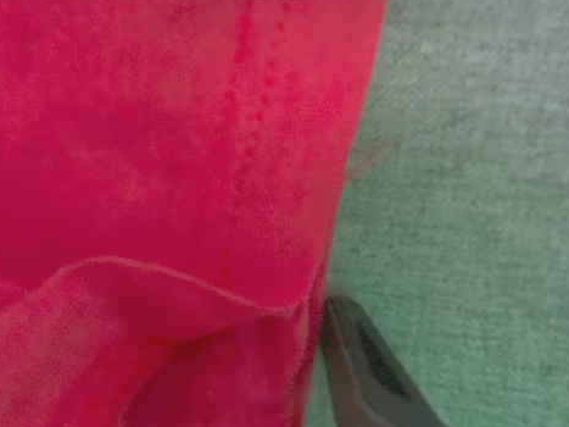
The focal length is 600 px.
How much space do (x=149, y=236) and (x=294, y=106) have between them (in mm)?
28

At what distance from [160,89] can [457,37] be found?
0.04m

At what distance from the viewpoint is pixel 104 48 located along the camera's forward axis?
8.5cm

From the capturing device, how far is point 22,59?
84 mm

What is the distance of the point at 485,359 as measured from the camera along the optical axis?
0.326 feet

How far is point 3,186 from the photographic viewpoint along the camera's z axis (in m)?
0.09

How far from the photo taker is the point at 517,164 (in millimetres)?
95

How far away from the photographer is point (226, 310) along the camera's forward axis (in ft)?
0.28

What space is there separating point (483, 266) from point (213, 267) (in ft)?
0.14

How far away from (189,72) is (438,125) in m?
0.04

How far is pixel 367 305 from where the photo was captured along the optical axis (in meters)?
0.10

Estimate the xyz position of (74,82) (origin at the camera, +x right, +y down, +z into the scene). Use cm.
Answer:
(-3.1, -1.9, 8.5)

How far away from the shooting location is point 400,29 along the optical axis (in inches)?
3.60

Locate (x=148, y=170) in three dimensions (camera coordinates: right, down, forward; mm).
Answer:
(-20, -6, 88)
